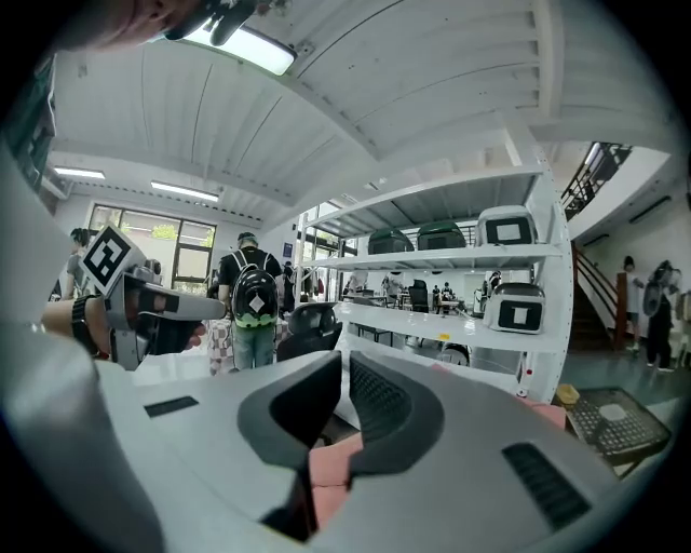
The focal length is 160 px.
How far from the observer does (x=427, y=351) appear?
2179 mm

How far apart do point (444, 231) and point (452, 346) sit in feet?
3.63

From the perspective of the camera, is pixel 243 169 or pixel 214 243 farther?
pixel 214 243

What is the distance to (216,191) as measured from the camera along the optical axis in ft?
8.60

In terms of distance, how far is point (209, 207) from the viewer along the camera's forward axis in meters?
3.32

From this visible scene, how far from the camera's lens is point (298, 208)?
3003 millimetres

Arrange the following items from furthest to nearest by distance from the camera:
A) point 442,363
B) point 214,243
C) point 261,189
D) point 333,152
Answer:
point 214,243 → point 261,189 → point 333,152 → point 442,363

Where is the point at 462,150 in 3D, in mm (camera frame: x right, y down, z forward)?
(1169, -1217, 1183)

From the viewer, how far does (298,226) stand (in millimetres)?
5097

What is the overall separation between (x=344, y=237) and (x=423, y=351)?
203.7cm

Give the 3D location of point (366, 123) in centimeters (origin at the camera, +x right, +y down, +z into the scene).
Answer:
(22.0, -155.7, 134.0)

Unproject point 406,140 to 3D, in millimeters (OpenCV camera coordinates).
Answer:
(686, -1481, 1471)

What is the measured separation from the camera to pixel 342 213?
1.31m

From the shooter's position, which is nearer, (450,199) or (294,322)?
(294,322)

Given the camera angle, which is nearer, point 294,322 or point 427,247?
point 294,322

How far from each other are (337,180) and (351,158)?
1.324 ft

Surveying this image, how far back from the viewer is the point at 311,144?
167.6 centimetres

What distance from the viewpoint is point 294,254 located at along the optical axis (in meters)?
5.09

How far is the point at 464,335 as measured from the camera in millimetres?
646

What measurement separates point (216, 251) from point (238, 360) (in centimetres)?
373.7

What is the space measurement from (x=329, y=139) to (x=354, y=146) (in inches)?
15.34

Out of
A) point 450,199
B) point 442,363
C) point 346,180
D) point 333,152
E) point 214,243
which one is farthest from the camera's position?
point 214,243

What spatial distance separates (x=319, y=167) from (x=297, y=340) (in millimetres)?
2346
